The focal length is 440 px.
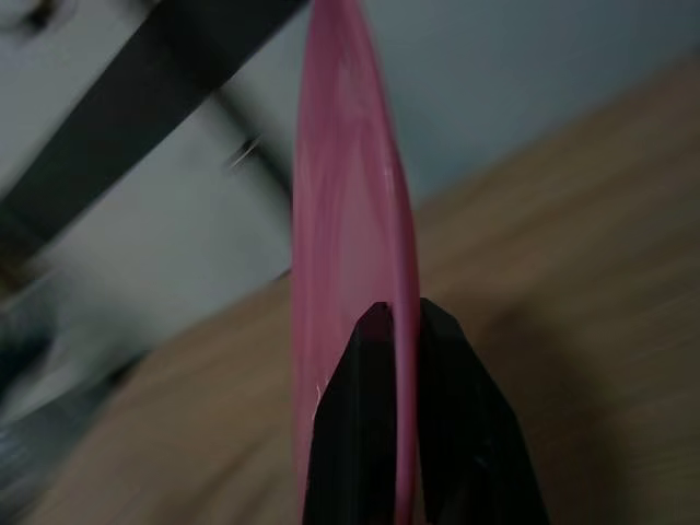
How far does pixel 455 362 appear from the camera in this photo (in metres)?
0.074

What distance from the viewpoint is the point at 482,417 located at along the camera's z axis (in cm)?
6.7

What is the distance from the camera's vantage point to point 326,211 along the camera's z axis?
0.576 feet

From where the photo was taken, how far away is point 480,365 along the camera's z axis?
0.075 meters

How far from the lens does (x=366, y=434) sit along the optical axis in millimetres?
64

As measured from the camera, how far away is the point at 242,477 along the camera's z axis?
0.307 metres

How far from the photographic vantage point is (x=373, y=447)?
63 mm

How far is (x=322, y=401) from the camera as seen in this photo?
74mm

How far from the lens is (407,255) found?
0.075 m
